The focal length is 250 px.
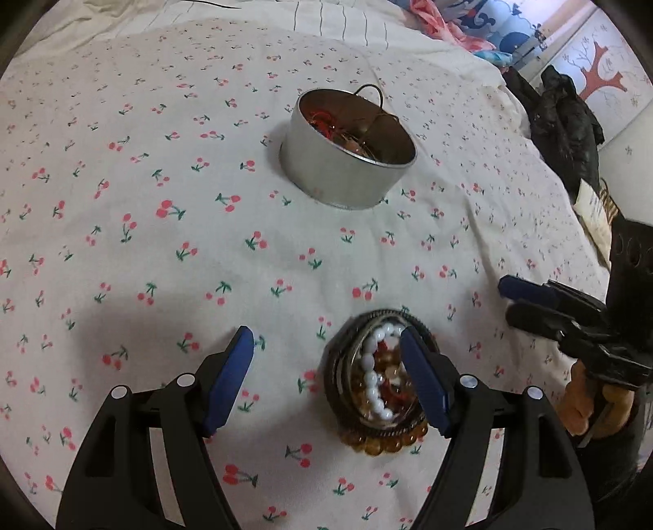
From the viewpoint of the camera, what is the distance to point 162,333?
107 mm

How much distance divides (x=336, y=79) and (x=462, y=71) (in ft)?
1.72

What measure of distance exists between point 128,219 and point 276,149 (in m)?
0.12

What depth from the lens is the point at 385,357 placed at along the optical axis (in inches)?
5.52

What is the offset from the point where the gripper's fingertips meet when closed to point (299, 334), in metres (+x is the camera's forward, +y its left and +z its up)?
(0.001, 0.013, -0.002)

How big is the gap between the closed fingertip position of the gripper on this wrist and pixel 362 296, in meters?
0.03

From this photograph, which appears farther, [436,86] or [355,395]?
[436,86]

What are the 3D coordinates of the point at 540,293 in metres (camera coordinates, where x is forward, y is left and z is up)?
(0.138, -0.163, -0.021)

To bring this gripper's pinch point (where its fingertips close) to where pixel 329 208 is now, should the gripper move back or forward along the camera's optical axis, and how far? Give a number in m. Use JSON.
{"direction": "forward", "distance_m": 0.036}

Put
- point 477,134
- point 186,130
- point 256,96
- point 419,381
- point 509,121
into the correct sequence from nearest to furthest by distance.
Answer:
point 419,381
point 186,130
point 256,96
point 477,134
point 509,121

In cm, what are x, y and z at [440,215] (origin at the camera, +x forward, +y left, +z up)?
(20.2, -10.2, 4.5)

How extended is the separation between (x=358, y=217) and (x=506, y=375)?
19.1cm

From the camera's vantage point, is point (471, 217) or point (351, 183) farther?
point (471, 217)

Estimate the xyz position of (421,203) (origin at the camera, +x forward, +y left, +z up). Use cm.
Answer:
(20.4, -8.4, 5.4)

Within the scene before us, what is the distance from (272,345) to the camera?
0.411ft

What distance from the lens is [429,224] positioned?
0.635 feet

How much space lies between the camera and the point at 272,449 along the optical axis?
4.03 inches

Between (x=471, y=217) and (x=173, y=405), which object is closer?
(x=173, y=405)

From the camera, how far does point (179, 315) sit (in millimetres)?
112

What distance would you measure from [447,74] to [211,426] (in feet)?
2.25

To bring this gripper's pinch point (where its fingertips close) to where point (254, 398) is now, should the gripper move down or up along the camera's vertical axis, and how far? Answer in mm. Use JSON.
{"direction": "down", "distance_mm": 34}

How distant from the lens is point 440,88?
0.35 m

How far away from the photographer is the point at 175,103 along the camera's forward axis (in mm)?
151

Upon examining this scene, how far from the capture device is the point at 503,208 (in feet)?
0.85

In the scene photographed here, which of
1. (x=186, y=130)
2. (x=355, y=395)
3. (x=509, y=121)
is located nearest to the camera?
(x=355, y=395)

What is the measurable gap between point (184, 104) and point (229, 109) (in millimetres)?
42

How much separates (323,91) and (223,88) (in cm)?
9.8
